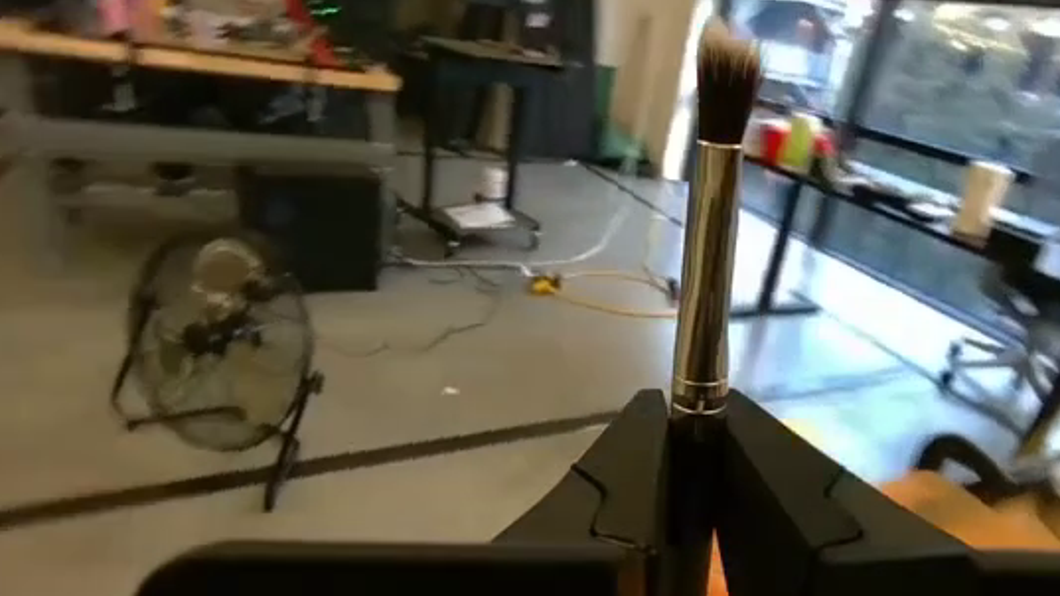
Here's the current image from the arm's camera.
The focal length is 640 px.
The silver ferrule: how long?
1.4 inches
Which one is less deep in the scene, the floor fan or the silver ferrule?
the silver ferrule
